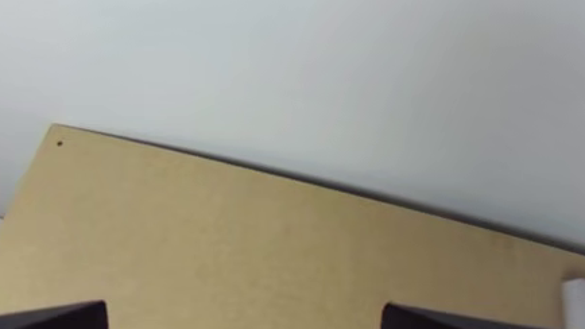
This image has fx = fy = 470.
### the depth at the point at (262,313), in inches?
17.7 inches

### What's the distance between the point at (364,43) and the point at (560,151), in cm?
28.1 centimeters

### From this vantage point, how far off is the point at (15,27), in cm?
40.8 centimeters

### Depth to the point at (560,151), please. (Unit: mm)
489 millimeters

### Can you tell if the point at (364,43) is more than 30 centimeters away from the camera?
yes

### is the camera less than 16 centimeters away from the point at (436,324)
yes

